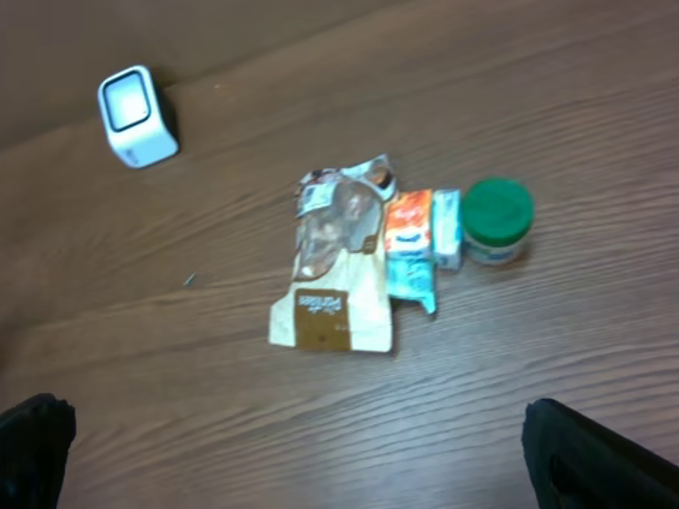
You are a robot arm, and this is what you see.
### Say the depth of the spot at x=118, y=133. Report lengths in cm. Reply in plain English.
The z-distance from the camera to the spot at x=118, y=133 is 65.6 cm.

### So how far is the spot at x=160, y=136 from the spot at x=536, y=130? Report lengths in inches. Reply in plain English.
The distance from the spot at x=160, y=136 to the spot at x=536, y=130 is 20.1 in.

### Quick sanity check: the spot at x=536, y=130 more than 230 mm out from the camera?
yes

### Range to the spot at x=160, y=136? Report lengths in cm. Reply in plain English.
From the viewpoint of this photo, the spot at x=160, y=136 is 66.1 cm away.

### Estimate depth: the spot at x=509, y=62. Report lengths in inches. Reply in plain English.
The estimated depth of the spot at x=509, y=62 from the camera is 23.7 in.

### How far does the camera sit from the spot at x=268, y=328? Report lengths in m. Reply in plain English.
From the lens, the spot at x=268, y=328 is about 0.556 m away.

